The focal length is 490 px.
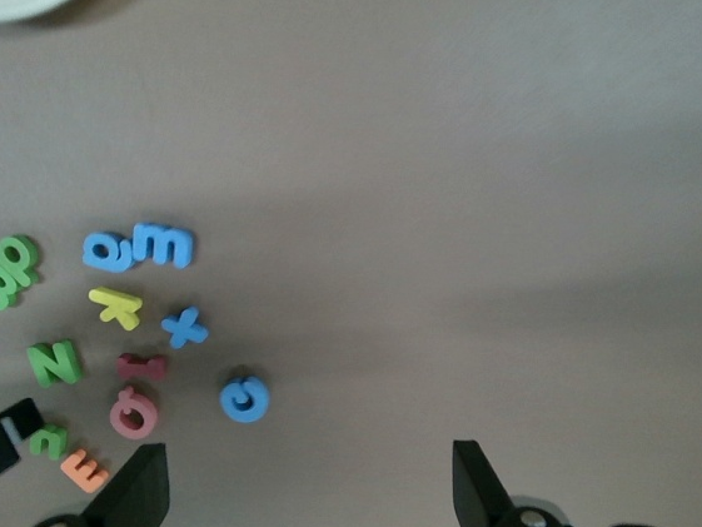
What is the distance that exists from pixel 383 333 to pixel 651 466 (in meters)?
0.202

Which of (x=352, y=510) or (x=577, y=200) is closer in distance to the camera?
(x=577, y=200)

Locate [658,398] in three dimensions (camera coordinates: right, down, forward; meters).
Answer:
(0.198, 0.087, 0.311)

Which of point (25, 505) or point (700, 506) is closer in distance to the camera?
point (700, 506)

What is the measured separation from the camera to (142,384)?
338 millimetres

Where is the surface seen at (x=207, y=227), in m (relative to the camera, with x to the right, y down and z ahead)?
(-0.092, -0.023, 0.307)

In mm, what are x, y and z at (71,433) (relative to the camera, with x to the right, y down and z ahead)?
(-209, 128, 353)

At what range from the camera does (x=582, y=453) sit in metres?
0.324

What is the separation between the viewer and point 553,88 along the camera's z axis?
274mm

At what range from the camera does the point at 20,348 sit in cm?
34.0

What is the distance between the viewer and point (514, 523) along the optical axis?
10.3 centimetres

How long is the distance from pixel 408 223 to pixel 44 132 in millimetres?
235

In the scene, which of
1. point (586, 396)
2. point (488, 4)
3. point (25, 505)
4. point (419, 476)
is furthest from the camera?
point (25, 505)

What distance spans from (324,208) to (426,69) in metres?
0.099

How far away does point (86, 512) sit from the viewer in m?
0.112

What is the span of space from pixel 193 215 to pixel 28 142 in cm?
11.5

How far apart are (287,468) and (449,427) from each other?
0.120 m

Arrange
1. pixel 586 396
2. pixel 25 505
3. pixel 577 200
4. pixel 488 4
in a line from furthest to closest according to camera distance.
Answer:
pixel 25 505 → pixel 586 396 → pixel 577 200 → pixel 488 4

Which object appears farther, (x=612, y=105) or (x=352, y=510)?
(x=352, y=510)

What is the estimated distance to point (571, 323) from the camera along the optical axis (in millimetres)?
304

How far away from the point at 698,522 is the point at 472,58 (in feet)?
1.122

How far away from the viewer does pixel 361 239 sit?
30.1 centimetres

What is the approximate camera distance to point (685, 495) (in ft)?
1.065
